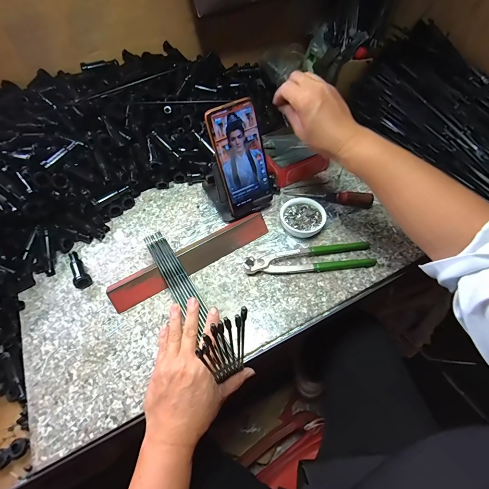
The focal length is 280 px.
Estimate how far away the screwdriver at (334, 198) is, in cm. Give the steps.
Edge pixels: (283, 193), (374, 200)
Real span parallel to the image plane: about 16.0 cm
Apparent span = sqrt((374 - 283)^2 + (200 - 193)^2) = 91 px
Depth = focal length * real span / apparent span = 280 * 16.0 / 91 = 49.2 cm
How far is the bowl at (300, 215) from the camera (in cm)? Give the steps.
Edge pixels: (279, 217), (326, 217)
Real span parallel to the image plane: about 7.9 cm
Apparent span = 326 - 279 = 47 px
Depth = focal length * real span / apparent span = 280 * 7.9 / 47 = 47.1 cm
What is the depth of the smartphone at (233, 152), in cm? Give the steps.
Edge pixels: (220, 105), (243, 217)
Real span parallel to the image plane: about 17.4 cm
Apparent span = sqrt((243 - 220)^2 + (217 - 105)^2) = 114 px
Depth = focal length * real span / apparent span = 280 * 17.4 / 114 = 42.7 cm
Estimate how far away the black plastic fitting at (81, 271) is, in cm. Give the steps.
Edge pixels: (68, 254), (87, 287)
Real span parallel to the image plane: about 5.8 cm
Apparent span = sqrt((87 - 68)^2 + (287 - 254)^2) = 38 px
Depth = focal length * real span / apparent span = 280 * 5.8 / 38 = 42.7 cm
